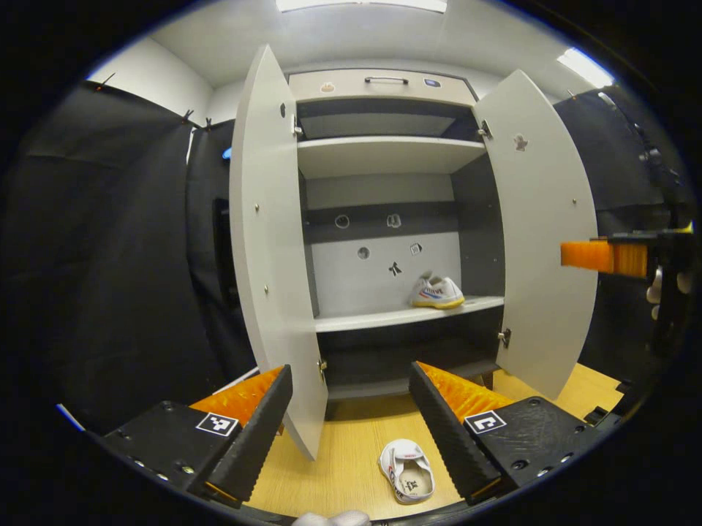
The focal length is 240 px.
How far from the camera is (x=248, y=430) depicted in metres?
0.065

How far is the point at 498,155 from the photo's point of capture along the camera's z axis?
0.413 metres

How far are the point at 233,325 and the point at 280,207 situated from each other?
0.856m

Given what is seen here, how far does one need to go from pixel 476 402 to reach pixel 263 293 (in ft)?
0.668

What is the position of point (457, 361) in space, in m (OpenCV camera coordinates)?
(0.277, 0.294, 0.515)

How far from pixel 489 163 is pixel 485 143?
0.200 ft

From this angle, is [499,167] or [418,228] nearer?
[499,167]

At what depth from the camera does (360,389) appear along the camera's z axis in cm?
46.8

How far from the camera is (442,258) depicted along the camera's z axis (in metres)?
0.712

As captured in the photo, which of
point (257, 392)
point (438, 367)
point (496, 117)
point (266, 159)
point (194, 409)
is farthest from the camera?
point (438, 367)

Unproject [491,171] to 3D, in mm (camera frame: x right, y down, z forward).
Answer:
(349, -264, 469)

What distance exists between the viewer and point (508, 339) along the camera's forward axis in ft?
1.406

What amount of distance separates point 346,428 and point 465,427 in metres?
0.546

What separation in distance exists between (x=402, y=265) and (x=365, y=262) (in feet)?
0.384

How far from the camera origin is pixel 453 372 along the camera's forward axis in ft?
1.541

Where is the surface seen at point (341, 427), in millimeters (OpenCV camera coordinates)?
(-28, 467, 447)

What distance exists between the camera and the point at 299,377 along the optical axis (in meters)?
0.285

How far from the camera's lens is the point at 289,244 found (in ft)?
1.109

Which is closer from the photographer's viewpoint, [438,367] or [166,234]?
[438,367]

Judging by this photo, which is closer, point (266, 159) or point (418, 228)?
point (266, 159)

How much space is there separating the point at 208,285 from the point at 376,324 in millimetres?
811

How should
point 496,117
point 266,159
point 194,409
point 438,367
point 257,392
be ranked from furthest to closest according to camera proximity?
point 438,367 → point 496,117 → point 266,159 → point 257,392 → point 194,409

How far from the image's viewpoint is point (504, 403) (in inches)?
2.90
